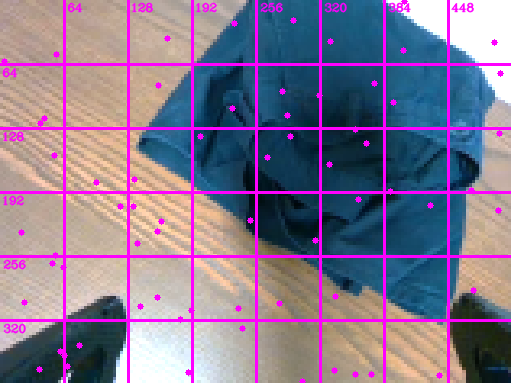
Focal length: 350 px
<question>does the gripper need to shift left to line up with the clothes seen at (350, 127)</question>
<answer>no</answer>
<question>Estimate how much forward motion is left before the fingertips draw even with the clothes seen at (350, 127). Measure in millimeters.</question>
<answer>240</answer>
